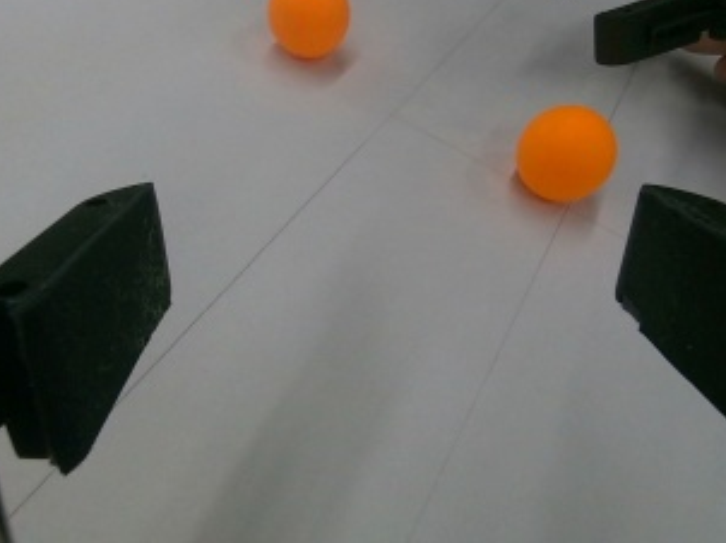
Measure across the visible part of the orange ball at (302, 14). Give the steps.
Real size ≈ 3.7 cm
Edge pixels: (270, 14), (349, 14)
Size in the image = 349 - 270 = 79 px
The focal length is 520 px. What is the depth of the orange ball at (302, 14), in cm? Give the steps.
Distance = focal length · real size / size in the image = 520 · 3.7 / 79 = 24.4 cm
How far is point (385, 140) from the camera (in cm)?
24.0
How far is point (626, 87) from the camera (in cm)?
29.9
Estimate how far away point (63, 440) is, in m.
0.067
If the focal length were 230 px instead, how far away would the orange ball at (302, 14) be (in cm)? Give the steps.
Distance = focal length · real size / size in the image = 230 · 3.7 / 79 = 10.8 cm
